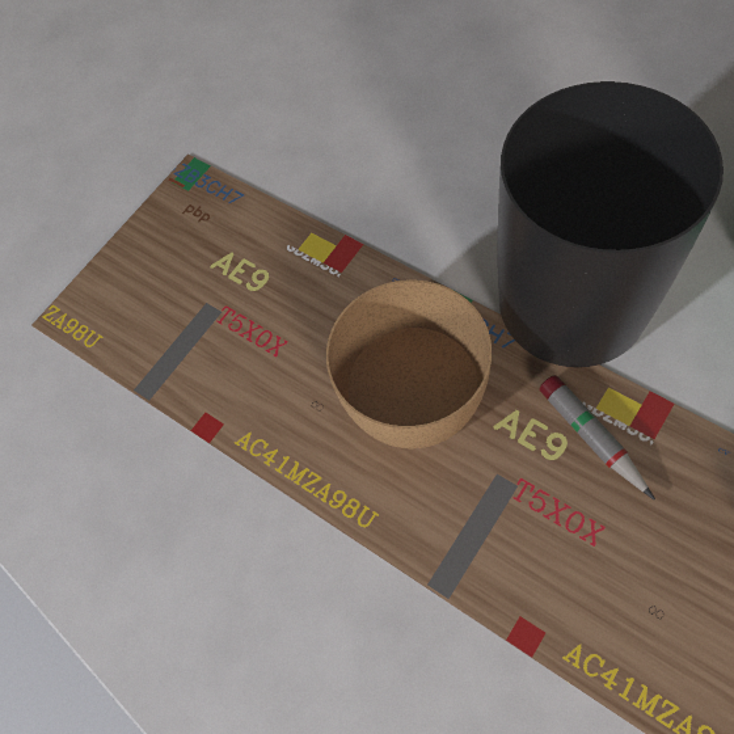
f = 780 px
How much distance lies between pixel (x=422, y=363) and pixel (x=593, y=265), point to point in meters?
0.181
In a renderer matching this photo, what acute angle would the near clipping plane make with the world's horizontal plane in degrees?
26
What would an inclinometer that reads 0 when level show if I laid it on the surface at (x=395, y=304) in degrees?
85
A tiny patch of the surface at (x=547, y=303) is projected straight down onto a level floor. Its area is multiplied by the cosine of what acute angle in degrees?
88
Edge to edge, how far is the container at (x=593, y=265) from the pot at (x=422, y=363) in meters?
0.025
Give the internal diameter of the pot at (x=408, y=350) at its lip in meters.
0.111
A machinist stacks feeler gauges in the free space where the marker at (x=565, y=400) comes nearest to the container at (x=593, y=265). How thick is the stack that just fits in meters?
0.013
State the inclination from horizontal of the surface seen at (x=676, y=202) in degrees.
88
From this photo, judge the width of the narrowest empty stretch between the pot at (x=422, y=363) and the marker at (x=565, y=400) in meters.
0.040
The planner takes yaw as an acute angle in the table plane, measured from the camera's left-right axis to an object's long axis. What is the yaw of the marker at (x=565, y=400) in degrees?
55
